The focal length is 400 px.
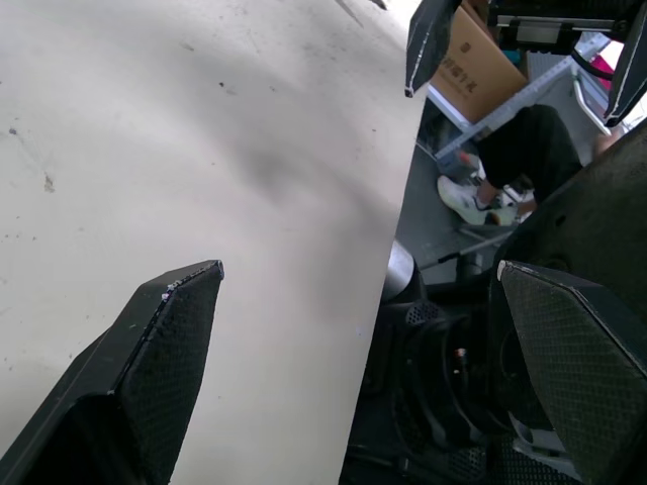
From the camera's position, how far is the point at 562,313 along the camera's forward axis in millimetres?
77

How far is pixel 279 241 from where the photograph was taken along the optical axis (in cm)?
18.2

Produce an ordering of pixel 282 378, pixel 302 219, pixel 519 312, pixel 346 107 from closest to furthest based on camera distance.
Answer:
pixel 519 312, pixel 282 378, pixel 302 219, pixel 346 107

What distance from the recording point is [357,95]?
10.83 inches

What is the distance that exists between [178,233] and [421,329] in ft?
0.674

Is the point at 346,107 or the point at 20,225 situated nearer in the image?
the point at 20,225

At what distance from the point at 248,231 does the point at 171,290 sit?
0.100m

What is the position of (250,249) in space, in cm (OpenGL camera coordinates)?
(-3.1, -0.4, -17.1)

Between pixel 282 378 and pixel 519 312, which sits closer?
pixel 519 312

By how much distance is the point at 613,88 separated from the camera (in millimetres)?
140

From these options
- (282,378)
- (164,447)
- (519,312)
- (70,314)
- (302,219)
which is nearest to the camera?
(164,447)

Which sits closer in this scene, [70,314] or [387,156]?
[70,314]

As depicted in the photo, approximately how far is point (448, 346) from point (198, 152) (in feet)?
0.668

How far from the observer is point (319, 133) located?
23.2 cm

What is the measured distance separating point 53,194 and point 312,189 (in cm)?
11.5

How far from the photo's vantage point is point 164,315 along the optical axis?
0.227 feet

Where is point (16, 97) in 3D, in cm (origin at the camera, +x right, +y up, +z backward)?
(-10.8, 5.1, -13.9)

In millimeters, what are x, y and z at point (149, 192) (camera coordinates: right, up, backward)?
(-68, 19, -154)

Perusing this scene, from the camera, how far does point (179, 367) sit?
7.5 centimetres

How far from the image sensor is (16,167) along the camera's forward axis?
0.131 m

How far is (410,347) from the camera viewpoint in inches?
11.42

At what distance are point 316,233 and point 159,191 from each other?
0.250ft

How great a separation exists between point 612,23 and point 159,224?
198 mm
